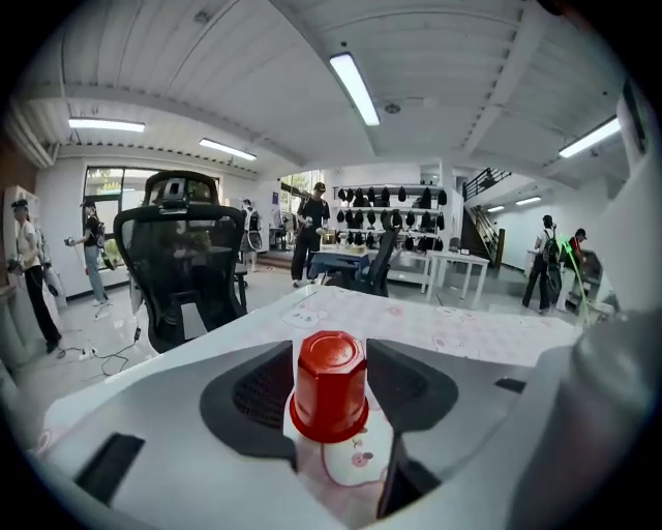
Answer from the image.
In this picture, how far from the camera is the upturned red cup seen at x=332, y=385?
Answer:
0.3 ft.
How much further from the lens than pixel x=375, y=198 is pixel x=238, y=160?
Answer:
2.0 ft.
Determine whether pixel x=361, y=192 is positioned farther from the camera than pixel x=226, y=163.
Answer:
No.
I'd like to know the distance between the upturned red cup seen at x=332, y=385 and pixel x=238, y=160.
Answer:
16.6 ft.
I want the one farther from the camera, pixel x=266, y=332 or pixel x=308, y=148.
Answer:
Pixel x=308, y=148.
